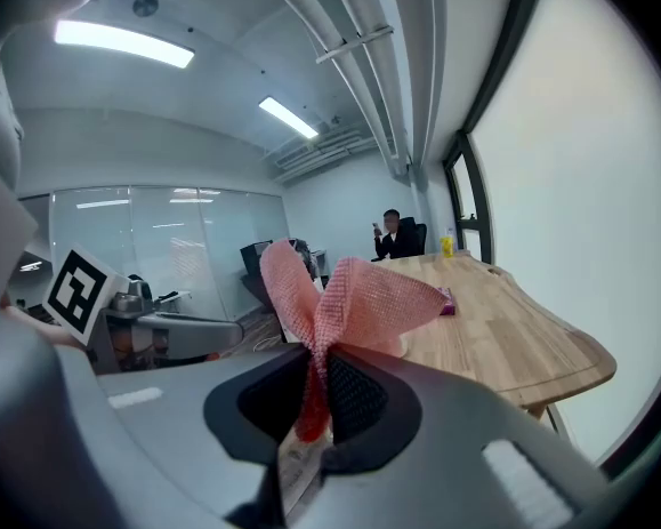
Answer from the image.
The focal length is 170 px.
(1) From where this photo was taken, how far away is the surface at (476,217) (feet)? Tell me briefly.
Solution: 4.9ft.
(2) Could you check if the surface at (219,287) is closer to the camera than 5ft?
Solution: no
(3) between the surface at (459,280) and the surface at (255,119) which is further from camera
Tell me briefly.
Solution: The surface at (255,119) is further.
